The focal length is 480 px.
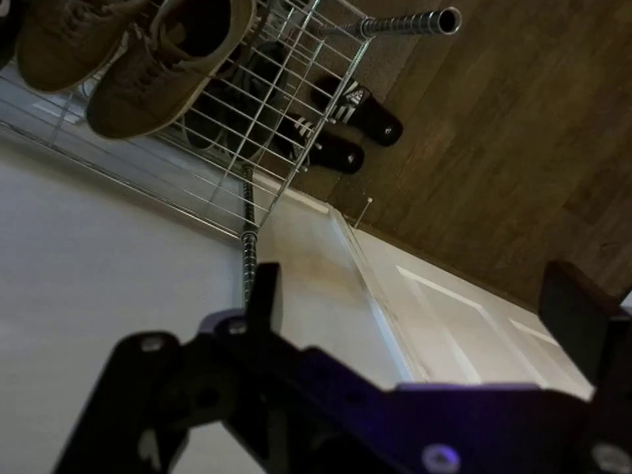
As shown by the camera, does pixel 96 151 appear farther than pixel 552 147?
No

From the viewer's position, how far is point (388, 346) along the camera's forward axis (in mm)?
739

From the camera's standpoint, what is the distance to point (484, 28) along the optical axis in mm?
1309

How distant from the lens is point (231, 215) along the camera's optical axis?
0.852 meters

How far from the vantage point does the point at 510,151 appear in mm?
1456

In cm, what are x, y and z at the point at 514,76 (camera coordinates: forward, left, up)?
(137.2, -56.6, 45.9)

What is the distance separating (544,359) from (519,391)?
45.70 inches

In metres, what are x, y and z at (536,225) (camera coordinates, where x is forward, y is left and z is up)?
(1.567, -0.721, 0.037)

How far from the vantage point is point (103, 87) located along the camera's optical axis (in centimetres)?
70.9

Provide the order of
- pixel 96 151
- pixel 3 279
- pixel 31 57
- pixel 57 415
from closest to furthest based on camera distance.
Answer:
pixel 57 415 → pixel 3 279 → pixel 31 57 → pixel 96 151

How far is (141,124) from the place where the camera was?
71.8 cm

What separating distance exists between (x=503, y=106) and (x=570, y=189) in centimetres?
37.7

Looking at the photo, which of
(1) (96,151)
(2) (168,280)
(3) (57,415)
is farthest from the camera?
(1) (96,151)

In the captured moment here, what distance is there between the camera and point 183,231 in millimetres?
721

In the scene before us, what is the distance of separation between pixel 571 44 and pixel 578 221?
56.2 centimetres

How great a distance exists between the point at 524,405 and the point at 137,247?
23.42 inches

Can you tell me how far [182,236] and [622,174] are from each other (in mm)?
1464

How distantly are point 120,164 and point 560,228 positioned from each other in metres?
1.376

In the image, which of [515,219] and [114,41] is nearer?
[114,41]

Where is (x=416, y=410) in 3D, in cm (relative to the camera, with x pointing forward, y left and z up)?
(8.4, -1.8, -3.0)

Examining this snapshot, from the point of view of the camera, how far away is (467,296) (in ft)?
4.021

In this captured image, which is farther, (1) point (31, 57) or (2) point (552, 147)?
(2) point (552, 147)

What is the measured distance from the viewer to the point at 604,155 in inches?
59.40
